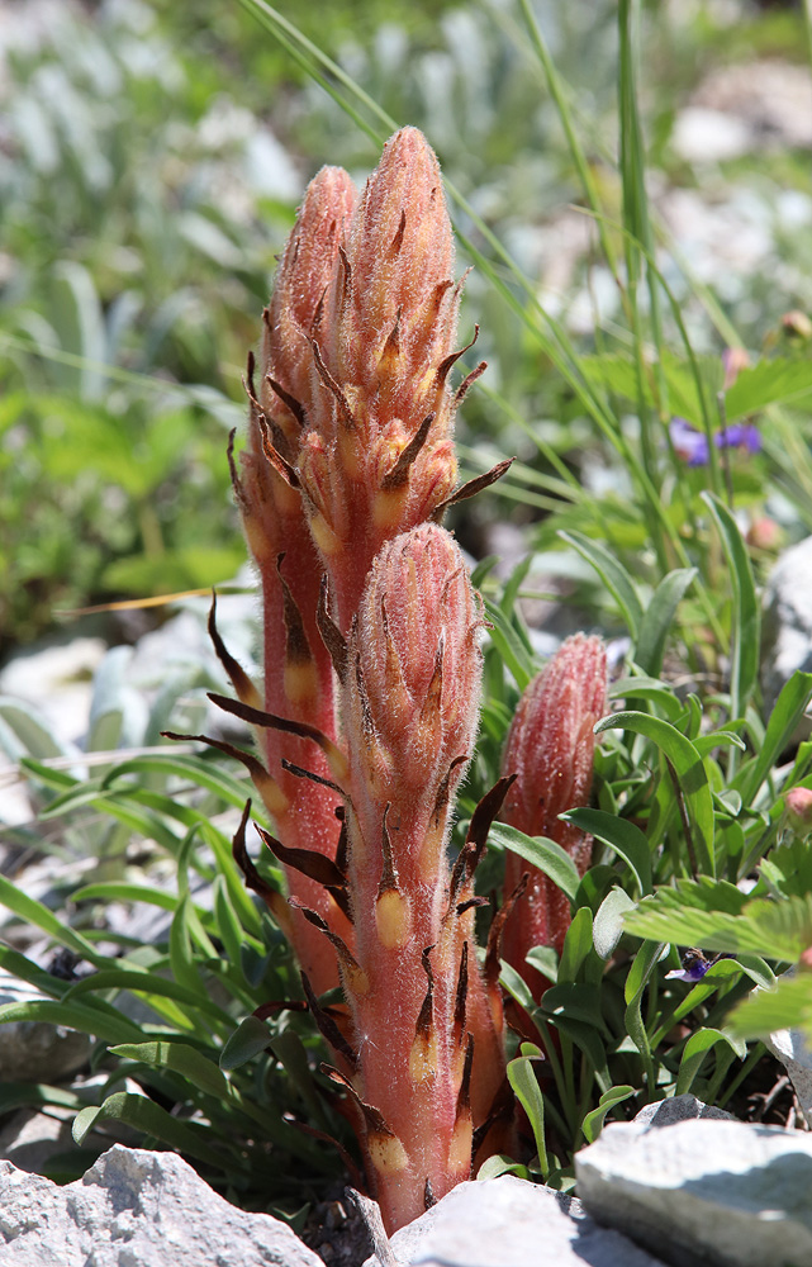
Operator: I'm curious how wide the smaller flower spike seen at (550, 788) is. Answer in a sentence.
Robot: I'd say 0.8in.
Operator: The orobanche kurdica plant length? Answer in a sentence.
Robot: It comes to about 8.7in.
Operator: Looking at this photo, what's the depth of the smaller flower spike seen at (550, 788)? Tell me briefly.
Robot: 16.7in, roughly.
